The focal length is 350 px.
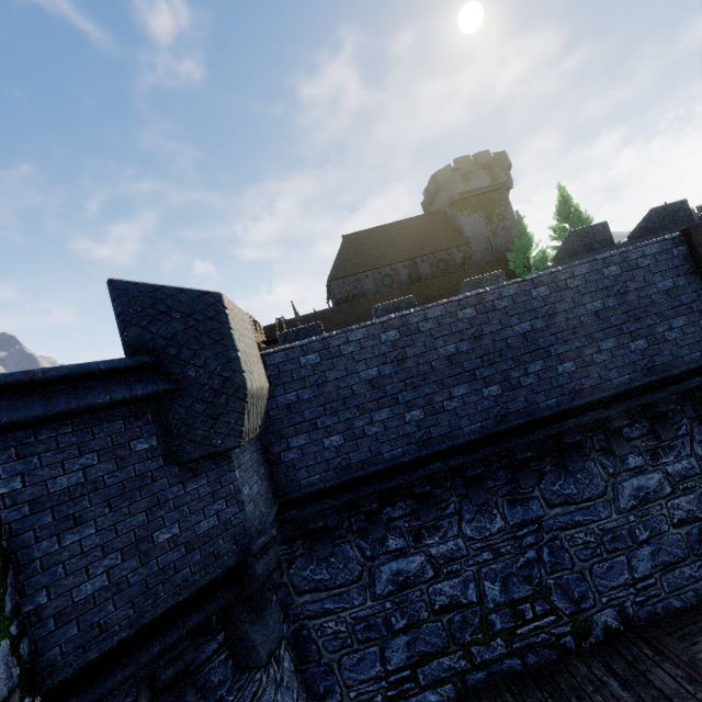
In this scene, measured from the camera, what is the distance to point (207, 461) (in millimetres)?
4180

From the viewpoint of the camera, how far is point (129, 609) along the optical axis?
3.30 metres

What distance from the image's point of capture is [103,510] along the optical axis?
336cm

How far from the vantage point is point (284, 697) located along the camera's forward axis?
5164 millimetres

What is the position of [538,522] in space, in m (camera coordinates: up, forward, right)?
(-3.30, 6.75, 3.59)

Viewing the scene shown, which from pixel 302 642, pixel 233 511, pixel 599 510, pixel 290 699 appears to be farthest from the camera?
pixel 599 510

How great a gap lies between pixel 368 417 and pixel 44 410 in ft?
14.4

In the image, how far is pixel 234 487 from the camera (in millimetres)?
4324

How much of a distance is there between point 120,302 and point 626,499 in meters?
9.24

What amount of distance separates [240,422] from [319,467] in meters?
2.55

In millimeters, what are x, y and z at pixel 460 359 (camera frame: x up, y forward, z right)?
(-151, 6441, 2003)

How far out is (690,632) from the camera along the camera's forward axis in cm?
629

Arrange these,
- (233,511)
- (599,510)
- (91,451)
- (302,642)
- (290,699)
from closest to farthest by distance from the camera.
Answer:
(91,451)
(233,511)
(290,699)
(302,642)
(599,510)

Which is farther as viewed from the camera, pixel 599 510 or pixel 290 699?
pixel 599 510

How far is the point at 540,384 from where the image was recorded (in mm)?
6488

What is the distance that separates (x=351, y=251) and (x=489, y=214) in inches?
595

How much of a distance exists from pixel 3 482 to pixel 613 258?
30.7 ft

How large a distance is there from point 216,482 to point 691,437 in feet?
29.4

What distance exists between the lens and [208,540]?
396 centimetres

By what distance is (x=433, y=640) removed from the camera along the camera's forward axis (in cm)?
643

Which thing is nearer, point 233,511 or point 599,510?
point 233,511

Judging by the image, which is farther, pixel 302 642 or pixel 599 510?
pixel 599 510

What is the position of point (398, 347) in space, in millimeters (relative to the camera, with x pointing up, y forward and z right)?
(70, 6395, 869)
